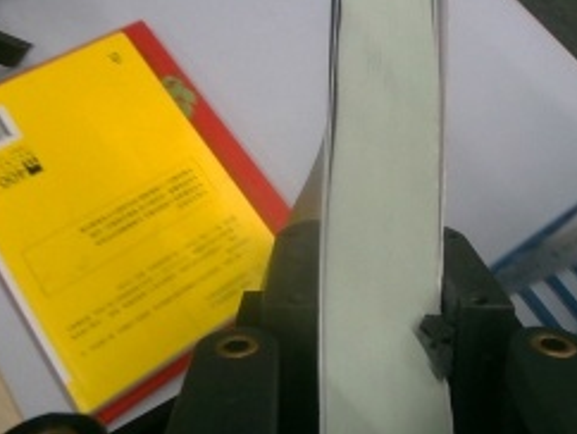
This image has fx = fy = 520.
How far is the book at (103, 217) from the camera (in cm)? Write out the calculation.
Real span ~ 16.9 cm
Endpoints: (2, 276), (235, 141)
Span in the image = sqrt((235 - 2)**2 + (276 - 141)**2) = 269 px
Distance from the camera = focal length * real span / span in the image = 520 * 16.9 / 269 = 32.7 cm
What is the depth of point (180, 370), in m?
0.310
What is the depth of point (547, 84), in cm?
44.2
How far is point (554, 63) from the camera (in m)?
0.452
